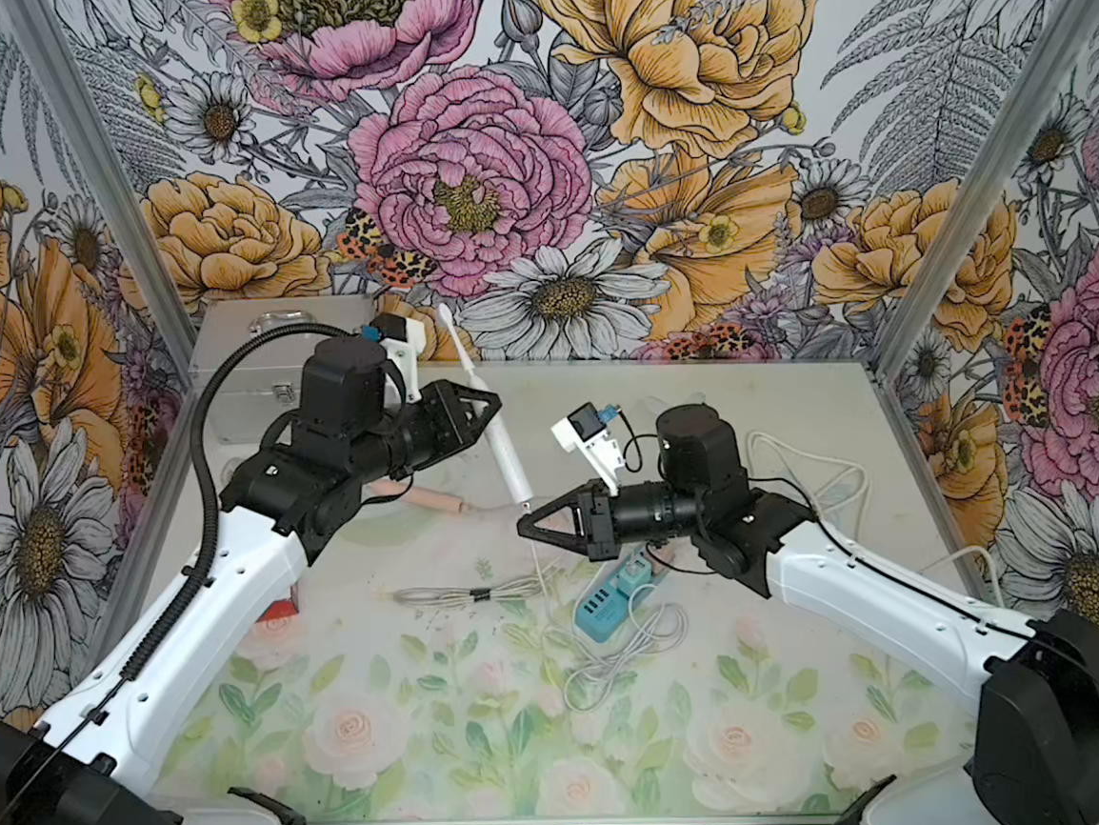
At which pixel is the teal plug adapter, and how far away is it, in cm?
(634, 575), 90.0 cm
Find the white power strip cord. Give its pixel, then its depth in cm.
(850, 466), 109.2 cm
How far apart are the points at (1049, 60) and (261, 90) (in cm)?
96.1
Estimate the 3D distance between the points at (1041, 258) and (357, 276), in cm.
94.0
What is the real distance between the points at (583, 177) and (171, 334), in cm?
69.9
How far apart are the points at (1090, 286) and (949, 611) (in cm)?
58.3
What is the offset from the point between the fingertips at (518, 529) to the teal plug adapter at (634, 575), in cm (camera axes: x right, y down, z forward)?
14.5, 7.9, 15.8
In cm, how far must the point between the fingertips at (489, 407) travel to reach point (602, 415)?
11.9
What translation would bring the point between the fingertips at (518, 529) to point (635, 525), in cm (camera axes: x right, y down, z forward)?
11.1, -1.1, -5.3
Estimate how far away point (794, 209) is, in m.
1.052
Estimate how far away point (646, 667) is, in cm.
90.6
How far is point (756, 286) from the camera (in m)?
1.157
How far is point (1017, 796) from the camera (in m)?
0.455
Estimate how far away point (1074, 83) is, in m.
0.860
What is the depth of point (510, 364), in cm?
128.0
